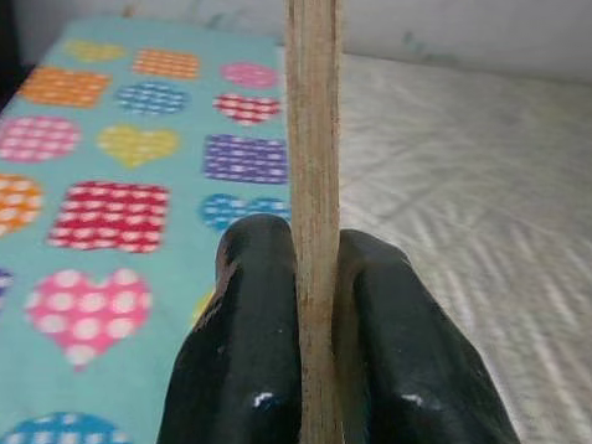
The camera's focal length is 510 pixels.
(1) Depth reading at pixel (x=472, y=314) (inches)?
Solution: 23.5
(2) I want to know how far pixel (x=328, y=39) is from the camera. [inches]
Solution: 3.2
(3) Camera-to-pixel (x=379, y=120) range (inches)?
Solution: 38.4
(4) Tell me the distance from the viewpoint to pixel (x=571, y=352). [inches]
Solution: 22.7
